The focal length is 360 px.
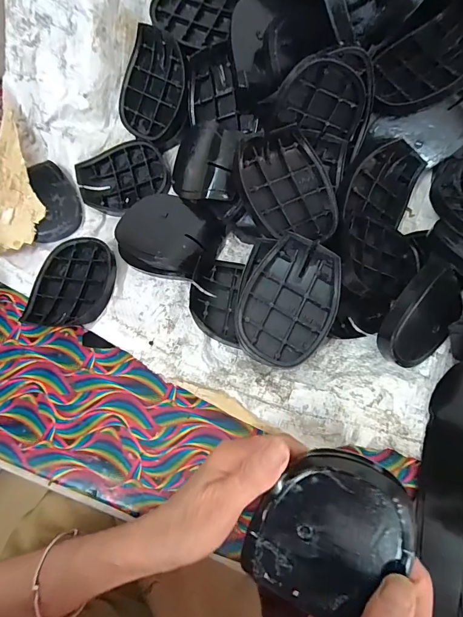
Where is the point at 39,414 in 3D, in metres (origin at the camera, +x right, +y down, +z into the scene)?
(-0.201, 0.111, 0.379)

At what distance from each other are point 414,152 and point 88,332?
428 mm

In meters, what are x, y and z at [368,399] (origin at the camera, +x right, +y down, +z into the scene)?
(0.135, 0.090, 0.356)

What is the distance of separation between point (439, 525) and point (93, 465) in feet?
1.050

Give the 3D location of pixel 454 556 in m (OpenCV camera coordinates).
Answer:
(0.185, 0.205, 0.300)

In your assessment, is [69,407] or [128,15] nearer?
[69,407]

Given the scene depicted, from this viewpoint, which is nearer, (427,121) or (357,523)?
(357,523)

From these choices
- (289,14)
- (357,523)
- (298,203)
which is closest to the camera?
(357,523)

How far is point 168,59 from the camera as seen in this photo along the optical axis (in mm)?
460

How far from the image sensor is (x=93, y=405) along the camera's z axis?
38.3cm

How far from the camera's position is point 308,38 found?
452 mm

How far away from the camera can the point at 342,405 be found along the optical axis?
1.163 ft

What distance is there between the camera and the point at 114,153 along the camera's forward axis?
492 millimetres

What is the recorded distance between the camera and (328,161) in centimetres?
39.8

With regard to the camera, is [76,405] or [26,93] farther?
[26,93]

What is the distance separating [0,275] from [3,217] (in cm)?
7.5

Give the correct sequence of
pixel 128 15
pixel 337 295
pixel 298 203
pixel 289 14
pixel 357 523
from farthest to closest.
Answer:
pixel 128 15 → pixel 289 14 → pixel 298 203 → pixel 337 295 → pixel 357 523

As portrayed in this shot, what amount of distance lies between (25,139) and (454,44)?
1.834ft

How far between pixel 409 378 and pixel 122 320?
315 millimetres

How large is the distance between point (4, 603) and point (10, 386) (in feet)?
0.638

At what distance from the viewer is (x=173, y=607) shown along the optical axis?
1.231ft

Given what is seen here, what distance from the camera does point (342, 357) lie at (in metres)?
0.388

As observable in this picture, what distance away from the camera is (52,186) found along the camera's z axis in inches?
18.88
